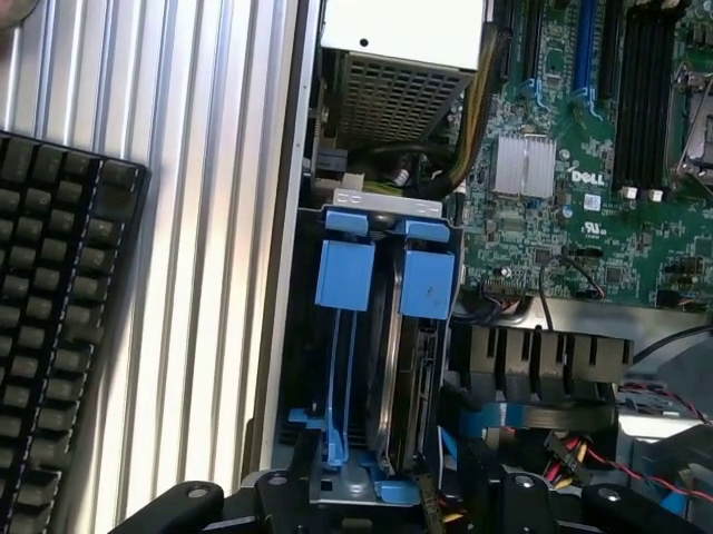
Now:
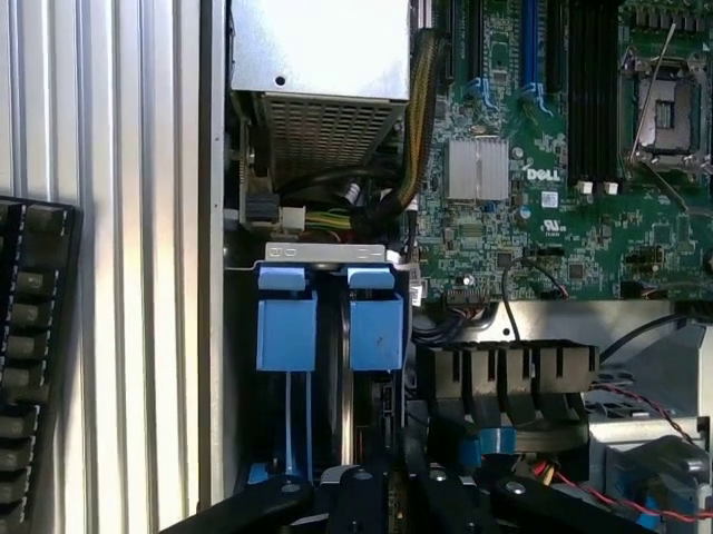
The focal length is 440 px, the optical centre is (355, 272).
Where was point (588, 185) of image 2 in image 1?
[633, 190]
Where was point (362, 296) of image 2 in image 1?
[417, 247]
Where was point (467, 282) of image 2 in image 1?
[504, 273]
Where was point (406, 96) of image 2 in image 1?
[475, 66]
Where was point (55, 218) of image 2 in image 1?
[128, 173]
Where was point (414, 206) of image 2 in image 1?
[463, 189]
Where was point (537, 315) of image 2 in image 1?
[570, 314]
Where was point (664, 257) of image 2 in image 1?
[704, 270]
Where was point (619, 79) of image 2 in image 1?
[672, 92]
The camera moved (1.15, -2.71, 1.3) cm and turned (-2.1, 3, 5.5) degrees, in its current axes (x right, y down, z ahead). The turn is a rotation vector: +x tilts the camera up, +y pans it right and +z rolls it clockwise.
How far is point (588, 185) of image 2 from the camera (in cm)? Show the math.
Same point in image 1: (633, 190)
Lens distortion: small
Corrected for the turn = (633, 190) rotated by (2.1, -3, -5.5) degrees = (594, 151)
Parallax in y = 151 − 185 = -34 px
Pixels from centre = 151 − 272 = -121 px
Depth = (focal length × move down − pixels from centre × move ahead) / parallax = (440 × (-2.71) − (-121) × 1.3) / (-34) = (-1192.4 − (-157.3)) / (-34) = -1035.1 / (-34) = 30.4 cm
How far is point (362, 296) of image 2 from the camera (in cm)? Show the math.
Same point in image 1: (417, 247)
Lens distortion: small
Corrected for the turn = (417, 247) rotated by (2.1, -3, -5.5) degrees = (390, 226)
Parallax in y = 226 − 296 = -70 px
Pixels from centre = 226 − 272 = -46 px
Depth = (focal length × move down − pixels from centre × move ahead) / parallax = (440 × (-2.71) − (-46) × 1.3) / (-70) = (-1192.4 − (-59.8)) / (-70) = -1132.6 / (-70) = 16.2 cm
